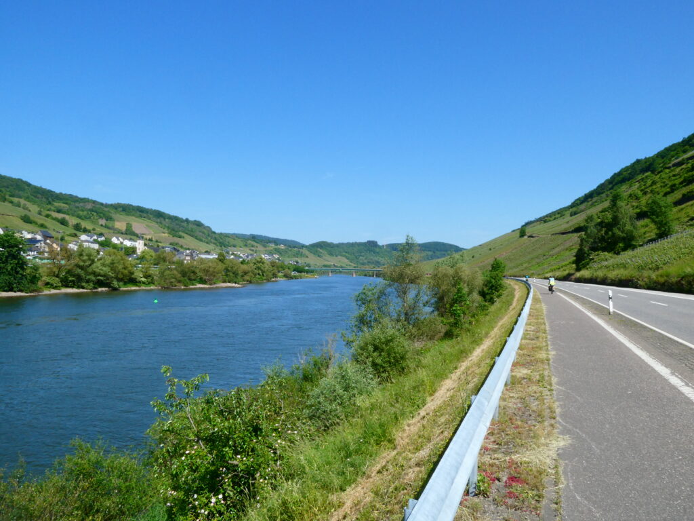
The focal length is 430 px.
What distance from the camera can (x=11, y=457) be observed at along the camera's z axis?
46.3 ft

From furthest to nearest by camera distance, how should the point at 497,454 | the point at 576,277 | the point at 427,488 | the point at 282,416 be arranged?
the point at 576,277, the point at 282,416, the point at 497,454, the point at 427,488

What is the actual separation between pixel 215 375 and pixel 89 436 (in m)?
7.50

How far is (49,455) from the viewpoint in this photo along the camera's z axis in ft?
46.8

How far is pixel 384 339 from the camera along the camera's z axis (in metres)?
18.3

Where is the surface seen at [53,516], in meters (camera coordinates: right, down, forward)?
(-6.57, 5.72, 9.52)

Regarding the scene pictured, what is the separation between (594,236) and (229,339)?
53329mm

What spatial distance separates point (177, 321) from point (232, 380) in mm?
24292

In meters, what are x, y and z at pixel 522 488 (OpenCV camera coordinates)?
(1.33, 1.72, 3.23)

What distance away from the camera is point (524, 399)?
546cm

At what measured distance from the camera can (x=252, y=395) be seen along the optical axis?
1152 centimetres

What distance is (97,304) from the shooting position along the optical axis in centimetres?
5694

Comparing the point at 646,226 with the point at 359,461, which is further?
the point at 646,226

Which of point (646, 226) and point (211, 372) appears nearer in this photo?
point (211, 372)

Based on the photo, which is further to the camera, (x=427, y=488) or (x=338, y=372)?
(x=338, y=372)

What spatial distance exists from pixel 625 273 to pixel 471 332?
21306 mm

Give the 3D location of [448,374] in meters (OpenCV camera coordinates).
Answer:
(2.35, 2.65, 9.89)

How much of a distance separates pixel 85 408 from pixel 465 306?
2193cm

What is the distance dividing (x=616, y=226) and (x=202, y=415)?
62.1 meters

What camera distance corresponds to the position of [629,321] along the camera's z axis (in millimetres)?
12695

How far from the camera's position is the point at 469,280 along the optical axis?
41.6 metres

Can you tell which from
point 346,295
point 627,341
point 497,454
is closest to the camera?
point 497,454

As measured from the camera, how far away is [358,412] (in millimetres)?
10109
